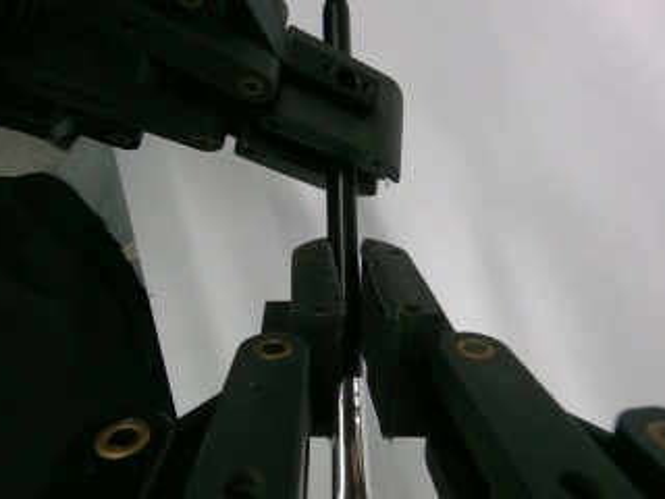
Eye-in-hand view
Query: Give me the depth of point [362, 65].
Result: Approx. 8.6cm
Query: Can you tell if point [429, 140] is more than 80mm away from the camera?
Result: Yep
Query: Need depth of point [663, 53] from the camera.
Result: Approx. 16.5cm
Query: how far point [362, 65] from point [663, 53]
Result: Approx. 14.1cm
